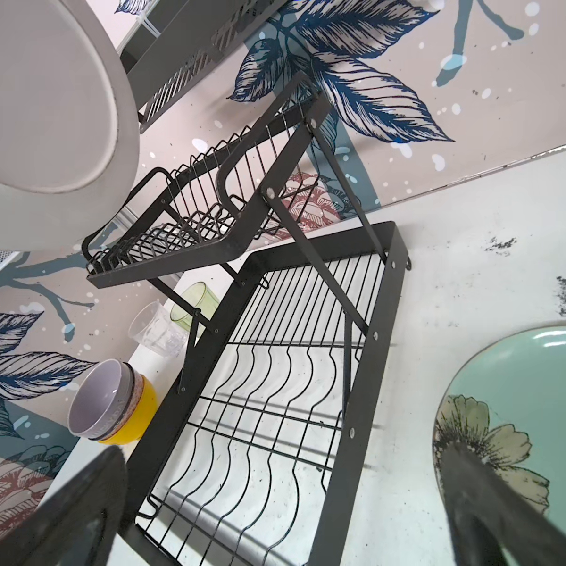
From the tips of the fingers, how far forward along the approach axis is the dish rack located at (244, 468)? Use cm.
17.8 centimeters
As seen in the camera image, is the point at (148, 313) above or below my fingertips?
Above
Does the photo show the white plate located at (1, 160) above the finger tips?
Yes
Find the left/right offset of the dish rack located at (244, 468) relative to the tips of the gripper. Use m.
Left by 0.045 meters
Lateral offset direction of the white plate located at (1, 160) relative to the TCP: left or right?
Left
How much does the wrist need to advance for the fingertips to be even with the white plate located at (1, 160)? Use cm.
13.3 centimeters
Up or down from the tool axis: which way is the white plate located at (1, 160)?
Up
